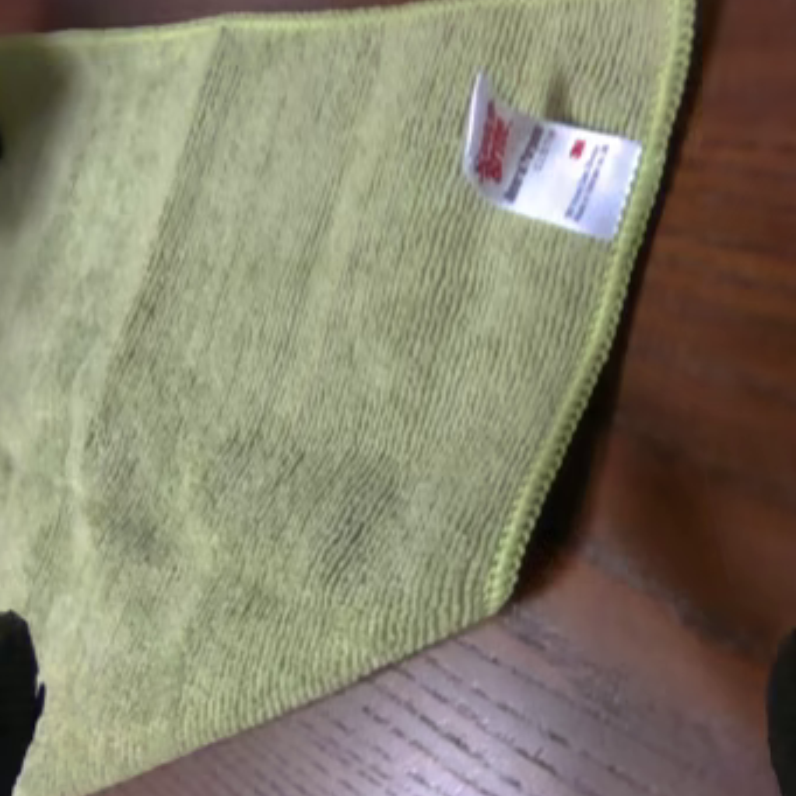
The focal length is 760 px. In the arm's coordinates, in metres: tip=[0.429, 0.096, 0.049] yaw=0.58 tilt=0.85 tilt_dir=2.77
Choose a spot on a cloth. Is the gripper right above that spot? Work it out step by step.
Cloth: pixel (250, 351)
Where the gripper would land: (567, 652)
Gap right in the picture ≈ -0.084 m
Gap up in the picture ≈ 0.071 m
Picture right, in the arm's axes = (cos(yaw), sin(yaw)) = (cos(0.58), sin(0.58)) = (0.836, 0.548)
Picture up, in the arm's axes = (-sin(yaw), cos(yaw)) = (-0.548, 0.836)
Move = gap right · picture right + gap up · picture up = -0.084 · (0.836, 0.548) + 0.071 · (-0.548, 0.836) = (-0.109, 0.013) m
New position = tip + move = (0.429, 0.096) + (-0.109, 0.013) = (0.320, 0.109) m
Length of the move = √((-0.109)² + 0.013²) = 0.110 m
Lined up (within 0.02 m)? 0.110 ≥ 0.02, so no
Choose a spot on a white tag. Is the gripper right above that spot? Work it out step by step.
White tag: pixel (552, 169)
Where the gripper would land: (567, 652)
Gap right in the picture ≈ 0.003 m
Gap up in the picture ≈ 0.096 m
Picture right, in the arm's axes = (cos(yaw), sin(yaw)) = (cos(0.58), sin(0.58)) = (0.836, 0.548)
Picture up, in the arm's axes = (-sin(yaw), cos(yaw)) = (-0.548, 0.836)
Move = gap right · picture right + gap up · picture up = 0.003 · (0.836, 0.548) + 0.096 · (-0.548, 0.836) = (-0.050, 0.082) m
New position = tip + move = (0.429, 0.096) + (-0.050, 0.082) = (0.379, 0.178) m
Length of the move = √((-0.050)² + 0.082²) = 0.096 m
Lined up (within 0.02 m)? 0.096 ≥ 0.02, so no
